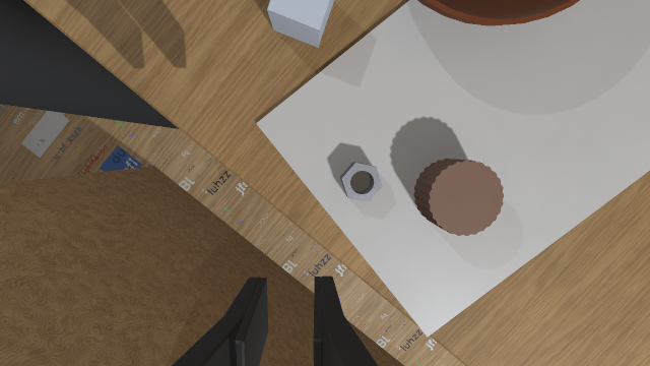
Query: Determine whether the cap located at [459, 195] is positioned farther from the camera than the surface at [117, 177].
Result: no
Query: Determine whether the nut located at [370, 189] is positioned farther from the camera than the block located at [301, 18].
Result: yes
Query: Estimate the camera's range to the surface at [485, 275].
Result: 23.8 cm
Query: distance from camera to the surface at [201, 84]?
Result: 21.4 cm
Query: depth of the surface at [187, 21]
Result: 20.9 cm
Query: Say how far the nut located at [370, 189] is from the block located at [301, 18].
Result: 11.8 cm
